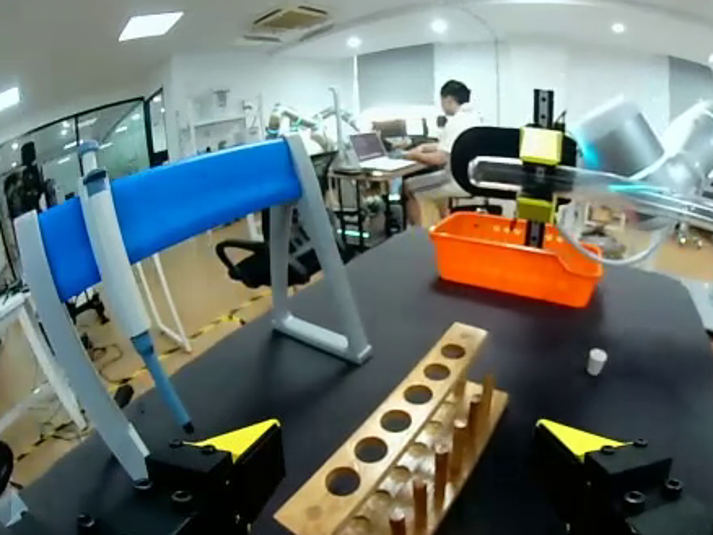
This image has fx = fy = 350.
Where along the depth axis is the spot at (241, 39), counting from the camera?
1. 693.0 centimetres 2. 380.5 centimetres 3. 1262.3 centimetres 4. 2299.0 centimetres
2
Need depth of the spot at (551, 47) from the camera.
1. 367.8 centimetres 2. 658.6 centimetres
1
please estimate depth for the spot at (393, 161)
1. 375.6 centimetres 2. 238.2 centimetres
2
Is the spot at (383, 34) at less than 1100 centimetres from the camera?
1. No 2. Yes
2
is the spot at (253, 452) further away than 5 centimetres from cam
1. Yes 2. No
1
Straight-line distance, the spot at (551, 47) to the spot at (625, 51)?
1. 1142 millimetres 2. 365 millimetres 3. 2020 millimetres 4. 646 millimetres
1
